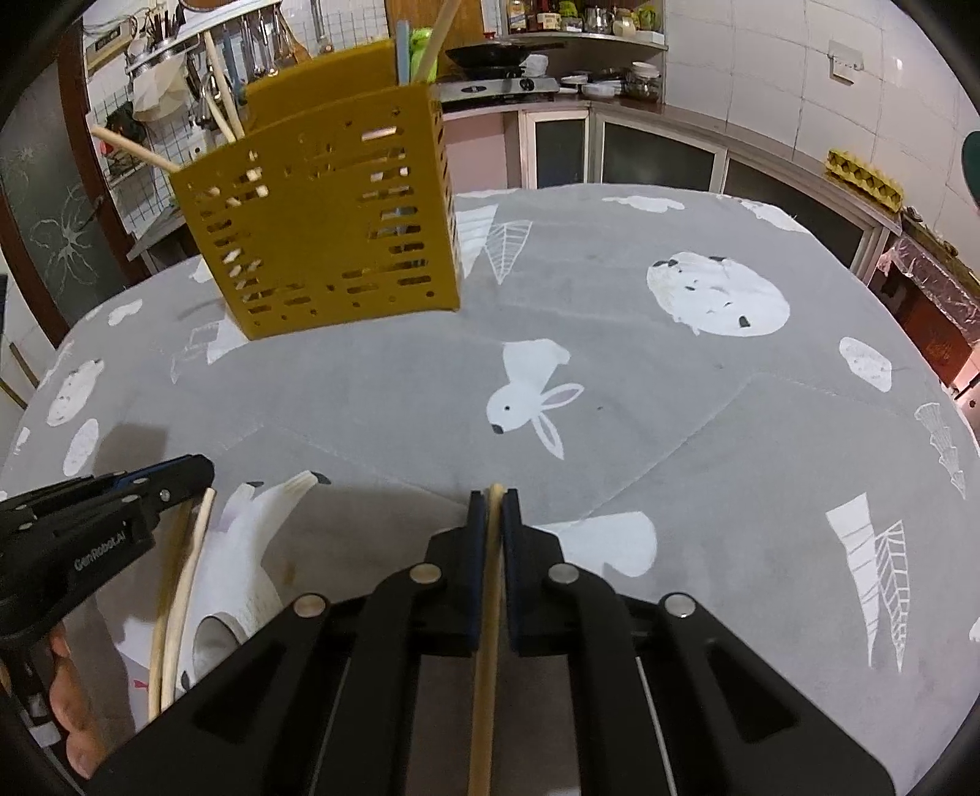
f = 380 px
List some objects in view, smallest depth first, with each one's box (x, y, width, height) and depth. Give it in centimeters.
1. yellow plastic basket: [171, 84, 288, 255], 16.3 cm
2. gas stove: [436, 77, 123, 27], 92.5 cm
3. white bowl: [581, 83, 35, 16], 104.9 cm

